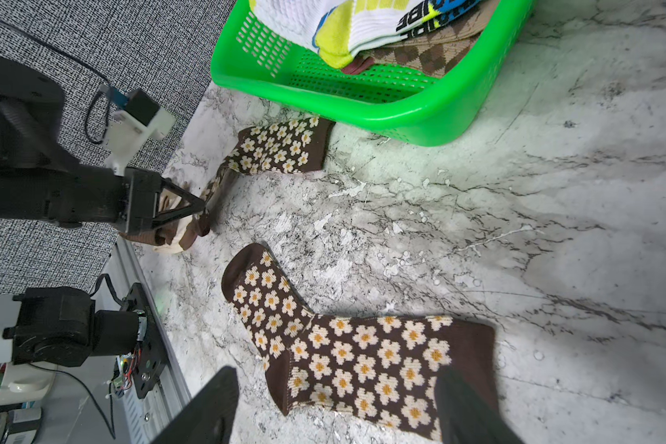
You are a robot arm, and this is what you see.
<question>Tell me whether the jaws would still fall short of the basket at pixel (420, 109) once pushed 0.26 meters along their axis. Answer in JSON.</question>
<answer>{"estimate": false}</answer>
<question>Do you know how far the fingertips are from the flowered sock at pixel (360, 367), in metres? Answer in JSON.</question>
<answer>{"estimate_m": 0.155}</answer>
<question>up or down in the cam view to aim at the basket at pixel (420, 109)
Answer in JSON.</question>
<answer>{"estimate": "up"}</answer>
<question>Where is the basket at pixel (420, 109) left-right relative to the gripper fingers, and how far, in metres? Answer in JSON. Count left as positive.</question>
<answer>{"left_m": -0.050}</answer>
